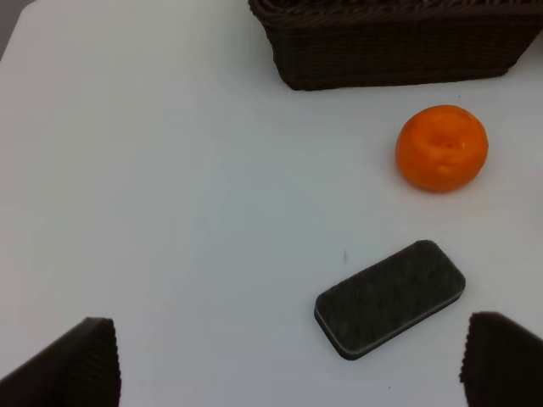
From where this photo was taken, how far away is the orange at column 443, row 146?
16.6 in
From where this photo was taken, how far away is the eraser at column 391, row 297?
14.9 in
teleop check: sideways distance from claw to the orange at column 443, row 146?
Right by 5.3 in
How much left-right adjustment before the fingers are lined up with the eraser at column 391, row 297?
Right by 3.3 in
